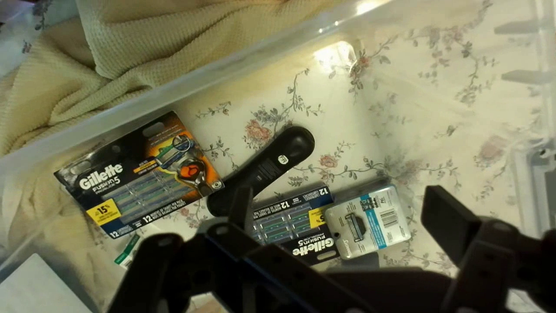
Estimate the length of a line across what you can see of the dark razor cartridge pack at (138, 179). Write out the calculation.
Real span ≈ 13.1 cm
Endpoints: (118, 139), (158, 218)
Apparent span = √((158 − 118)² + (218 − 139)²) = 89 px
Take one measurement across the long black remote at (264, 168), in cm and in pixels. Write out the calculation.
Real span ≈ 18.8 cm
Endpoints: (211, 213), (309, 132)
Apparent span = √((309 − 211)² + (213 − 132)²) = 127 px
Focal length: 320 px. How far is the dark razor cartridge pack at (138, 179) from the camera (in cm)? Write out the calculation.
Distance = focal length × real span / apparent span = 320 × 13.1 / 89 = 47.1 cm
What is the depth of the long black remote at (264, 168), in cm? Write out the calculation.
Distance = focal length × real span / apparent span = 320 × 18.8 / 127 = 47.4 cm
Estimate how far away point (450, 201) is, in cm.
13.8
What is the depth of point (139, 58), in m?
0.36
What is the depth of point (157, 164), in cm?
44.6
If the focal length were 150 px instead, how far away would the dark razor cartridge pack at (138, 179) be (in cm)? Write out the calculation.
Distance = focal length × real span / apparent span = 150 × 13.1 / 89 = 22.1 cm
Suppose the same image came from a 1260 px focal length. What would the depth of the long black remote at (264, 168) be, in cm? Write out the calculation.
Distance = focal length × real span / apparent span = 1260 × 18.8 / 127 = 186.5 cm
